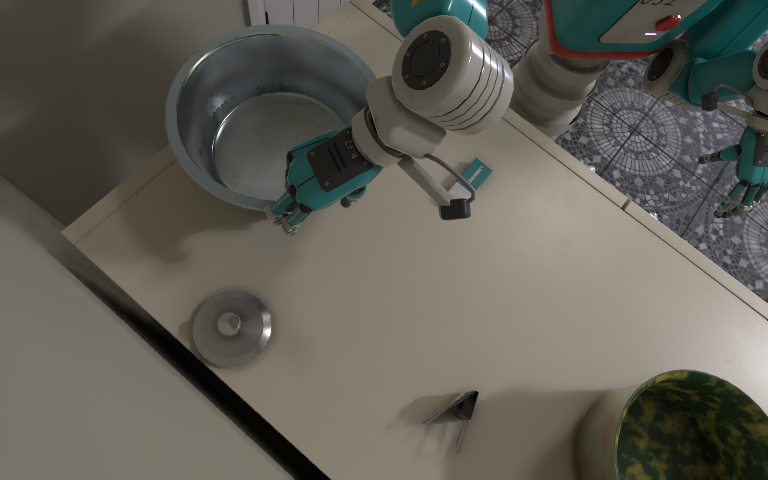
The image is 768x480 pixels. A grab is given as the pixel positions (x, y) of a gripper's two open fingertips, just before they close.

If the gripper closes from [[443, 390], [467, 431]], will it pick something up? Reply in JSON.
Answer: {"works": true}

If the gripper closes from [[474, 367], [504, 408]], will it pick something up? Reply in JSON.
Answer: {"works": false, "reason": "misses"}

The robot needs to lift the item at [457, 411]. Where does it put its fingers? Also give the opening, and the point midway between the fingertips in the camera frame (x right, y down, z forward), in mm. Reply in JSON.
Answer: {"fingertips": [[437, 395], [462, 435]], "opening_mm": 39, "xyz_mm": [58, 154, 434]}

